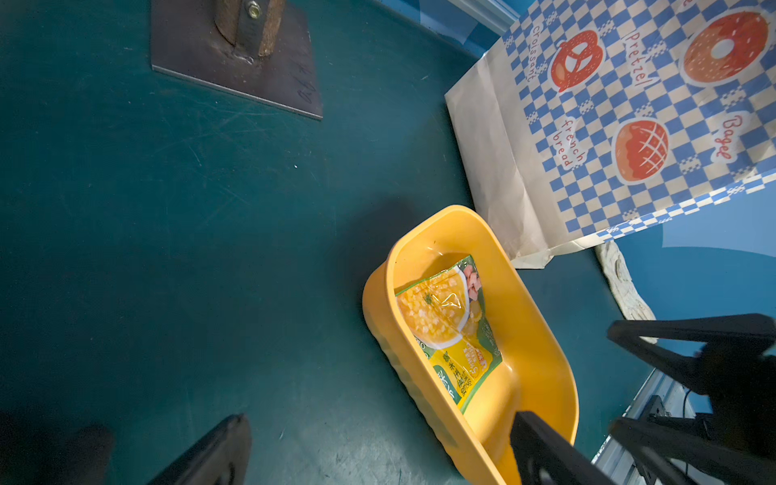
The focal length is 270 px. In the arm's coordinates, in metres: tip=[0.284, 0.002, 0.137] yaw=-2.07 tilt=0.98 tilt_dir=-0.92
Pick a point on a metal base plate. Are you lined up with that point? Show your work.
Metal base plate: at (190, 47)
Spot straight below the gripper: (291, 391)
Error right in the picture ≈ -0.116 m
Error up in the picture ≈ 0.249 m
Picture right, in the arm's axes = (cos(yaw), sin(yaw)) = (cos(-2.07), sin(-2.07)) = (-0.479, -0.878)
Picture up, in the arm's axes = (-sin(yaw), cos(yaw)) = (0.878, -0.479)
Move = error right × picture right + error up × picture up = -0.116 × (-0.479, -0.878) + 0.249 × (0.878, -0.479) = (0.274, -0.017) m
Target = tip + move = (0.284, 0.002) + (0.274, -0.017) = (0.558, -0.015) m
Length of the move = √(0.274² + (-0.017)²) = 0.275 m
Lined up (within 0.02 m)? 0.275 ≥ 0.02, so no
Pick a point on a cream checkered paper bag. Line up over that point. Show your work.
Cream checkered paper bag: at (612, 112)
Spot straight below the gripper: (291, 391)
Error right in the picture ≈ 0.247 m
Error up in the picture ≈ 0.240 m
Picture right, in the arm's axes = (cos(yaw), sin(yaw)) = (cos(-2.07), sin(-2.07)) = (-0.479, -0.878)
Picture up, in the arm's axes = (-sin(yaw), cos(yaw)) = (0.878, -0.479)
Move = error right × picture right + error up × picture up = 0.247 × (-0.479, -0.878) + 0.240 × (0.878, -0.479) = (0.092, -0.332) m
Target = tip + move = (0.284, 0.002) + (0.092, -0.332) = (0.376, -0.330) m
Length of the move = √(0.092² + (-0.332)²) = 0.345 m
Lined up to begin with (within 0.02 m)? 0.345 ≥ 0.02, so no
